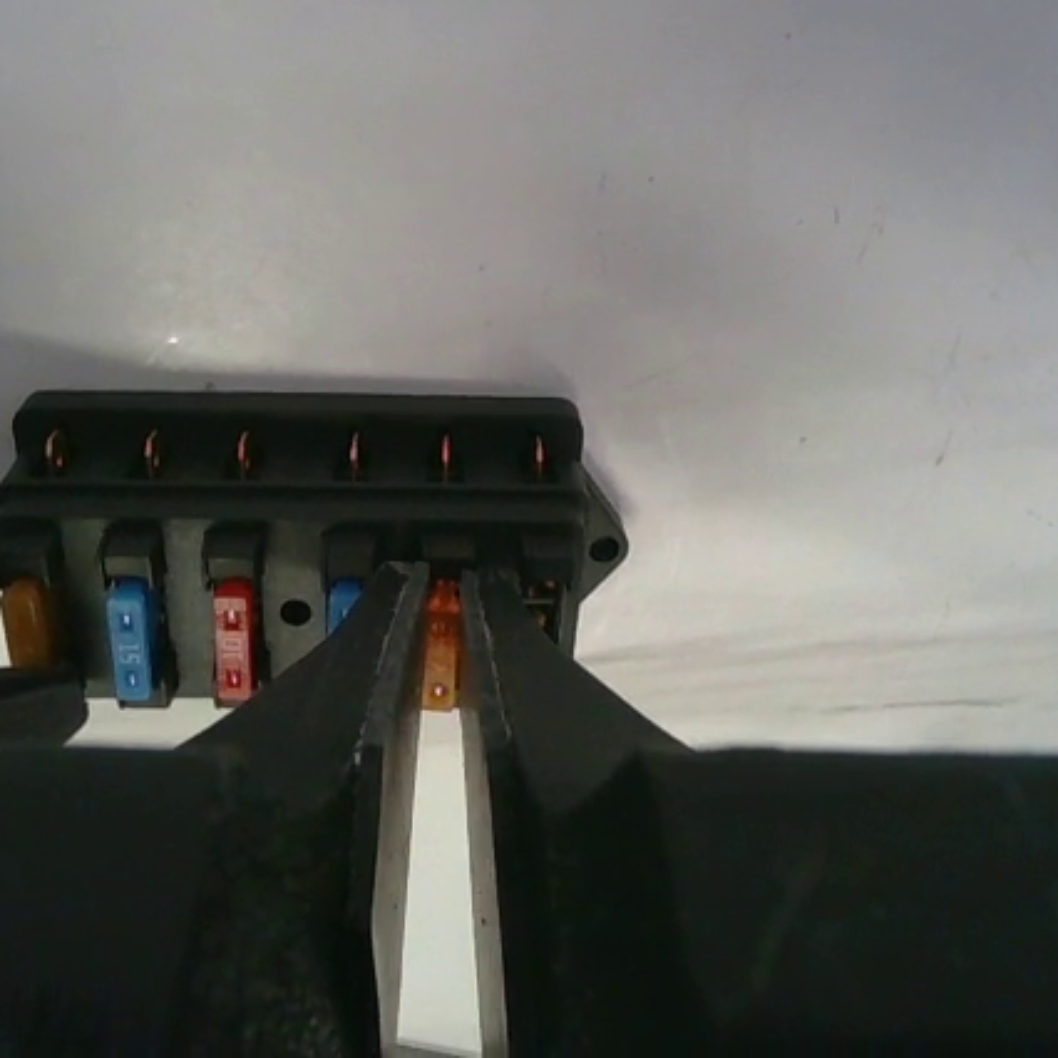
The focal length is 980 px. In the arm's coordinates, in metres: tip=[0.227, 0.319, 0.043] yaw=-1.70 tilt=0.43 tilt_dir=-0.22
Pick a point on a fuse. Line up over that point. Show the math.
Fuse: at (443, 617)
Going straight down, the gripper lands at: (422, 583)
Gap right in the image: about 0.003 m
Gap up in the image: about -0.006 m
Image right, in the arm's axes = (cos(yaw), sin(yaw)) = (cos(-1.70), sin(-1.70)) = (-0.129, -0.992)
Image up, in the arm's axes = (-sin(yaw), cos(yaw)) = (0.992, -0.129)
Move = gap right * image right + gap up * image up = 0.003 * (-0.129, -0.992) + (-0.006) * (0.992, -0.129) = (-0.006, -0.002) m
Goal = tip + move = (0.227, 0.319) + (-0.006, -0.002) = (0.221, 0.317) m
Length of the move = sqrt((-0.006)^2 + (-0.002)^2) = 0.006 m
Lined up before the move (within 0.02 m)? 0.006 < 0.02, so yes
